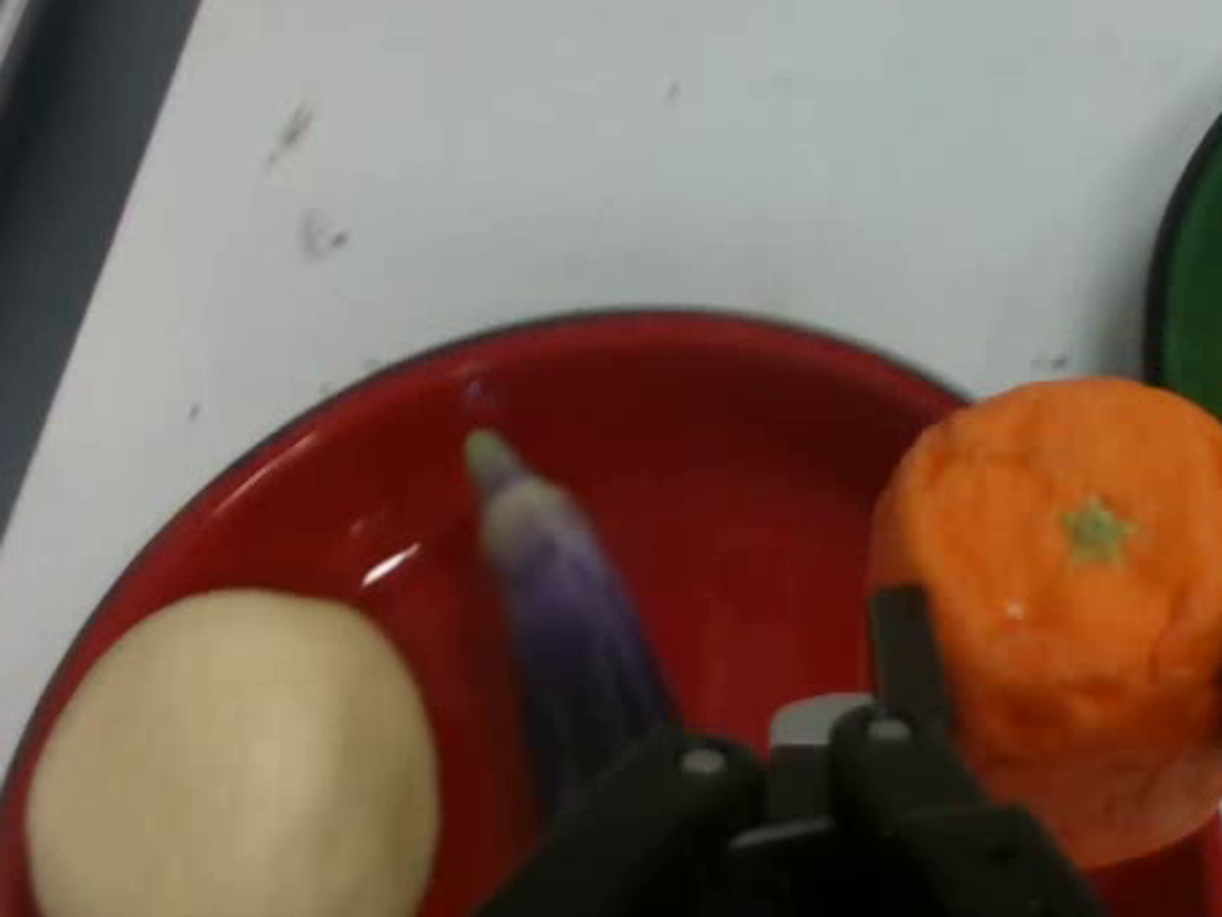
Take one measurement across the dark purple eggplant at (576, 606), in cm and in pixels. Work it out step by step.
Physical span ≈ 2.5 cm
Endpoints: (507, 622), (631, 595)
Span in pixels = √((631 − 507)² + (622 − 595)²) = 127 px
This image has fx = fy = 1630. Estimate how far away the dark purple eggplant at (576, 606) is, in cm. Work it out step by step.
Depth = focal length × physical span / span in pixels = 1630 × 2.5 / 127 = 32.1 cm
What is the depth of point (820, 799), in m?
0.140
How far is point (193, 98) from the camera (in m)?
0.450
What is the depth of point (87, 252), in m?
0.436
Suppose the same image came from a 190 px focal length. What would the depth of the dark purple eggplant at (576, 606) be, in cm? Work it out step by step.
Depth = focal length × physical span / span in pixels = 190 × 2.5 / 127 = 3.7 cm
